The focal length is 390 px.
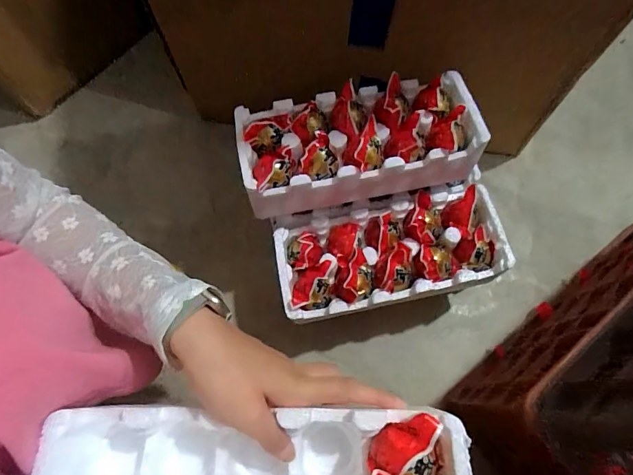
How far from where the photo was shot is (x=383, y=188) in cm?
48.6

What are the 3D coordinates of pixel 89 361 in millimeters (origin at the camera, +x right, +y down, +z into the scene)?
(-165, 90, 283)

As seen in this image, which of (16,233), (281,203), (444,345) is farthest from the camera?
(444,345)

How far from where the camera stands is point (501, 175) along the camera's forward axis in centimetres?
70.0

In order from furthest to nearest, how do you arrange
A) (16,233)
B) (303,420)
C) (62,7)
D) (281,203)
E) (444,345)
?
(62,7) > (444,345) > (281,203) > (16,233) > (303,420)

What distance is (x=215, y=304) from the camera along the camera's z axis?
0.968 ft

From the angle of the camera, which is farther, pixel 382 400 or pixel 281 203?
pixel 281 203

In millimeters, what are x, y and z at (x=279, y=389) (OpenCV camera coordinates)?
(-26, 108, 276)

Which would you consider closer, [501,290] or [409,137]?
[409,137]

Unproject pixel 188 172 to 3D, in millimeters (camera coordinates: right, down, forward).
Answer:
(-246, -125, 752)

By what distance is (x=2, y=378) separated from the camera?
0.229m

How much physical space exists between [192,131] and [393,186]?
1.440ft

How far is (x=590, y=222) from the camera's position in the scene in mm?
652

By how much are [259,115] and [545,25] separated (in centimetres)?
37.6

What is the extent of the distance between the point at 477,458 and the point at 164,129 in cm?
73.4

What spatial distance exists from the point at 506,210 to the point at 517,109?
16.4 cm

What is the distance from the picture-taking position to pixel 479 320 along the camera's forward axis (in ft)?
1.996

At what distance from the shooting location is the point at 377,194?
1.623 feet

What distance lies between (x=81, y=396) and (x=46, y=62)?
0.683 m

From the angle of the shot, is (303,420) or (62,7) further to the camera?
(62,7)

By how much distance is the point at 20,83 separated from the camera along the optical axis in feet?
2.279

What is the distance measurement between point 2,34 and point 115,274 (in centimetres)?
60.8

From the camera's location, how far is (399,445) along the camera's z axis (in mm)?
267
